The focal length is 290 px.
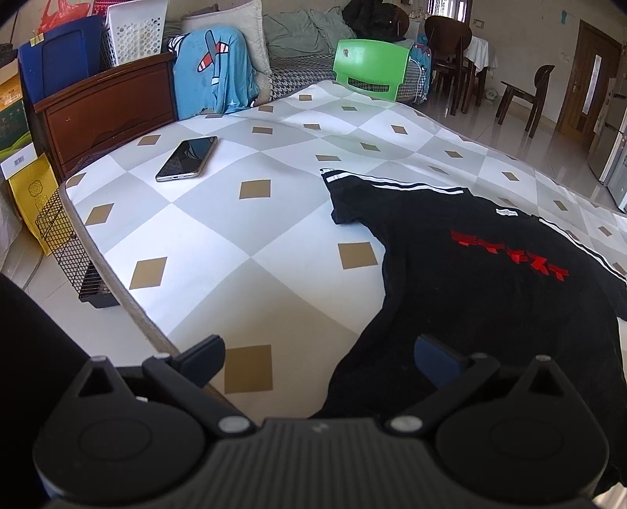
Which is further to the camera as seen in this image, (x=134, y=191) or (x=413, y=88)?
(x=413, y=88)

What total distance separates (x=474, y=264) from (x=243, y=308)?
0.915 feet

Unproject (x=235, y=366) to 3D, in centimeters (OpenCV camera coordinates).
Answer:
(-7.5, 8.6, 24.3)

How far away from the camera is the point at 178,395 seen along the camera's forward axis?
6.9cm

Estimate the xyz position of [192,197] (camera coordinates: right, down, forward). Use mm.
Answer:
(-182, -104, 380)

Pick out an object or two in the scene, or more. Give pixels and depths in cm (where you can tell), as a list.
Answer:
- wooden cabinet (102, 114): 61.1 cm
- mat (243, 219): 35.5 cm
- green chair (370, 68): 92.0 cm
- phone (187, 158): 43.7 cm
- wire basket (66, 243)

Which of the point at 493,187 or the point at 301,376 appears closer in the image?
the point at 301,376

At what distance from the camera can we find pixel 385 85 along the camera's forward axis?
944 mm

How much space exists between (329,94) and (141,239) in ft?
2.780

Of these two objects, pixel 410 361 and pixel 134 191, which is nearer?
pixel 410 361

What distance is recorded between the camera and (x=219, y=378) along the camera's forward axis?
0.769ft

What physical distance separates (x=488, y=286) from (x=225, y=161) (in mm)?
424

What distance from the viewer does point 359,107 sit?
0.812 m

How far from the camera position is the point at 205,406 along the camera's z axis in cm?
6.6

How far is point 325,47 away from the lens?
1360 mm

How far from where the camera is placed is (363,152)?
54.8 cm

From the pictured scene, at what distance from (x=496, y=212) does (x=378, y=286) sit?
276mm

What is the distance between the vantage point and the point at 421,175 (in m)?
0.496
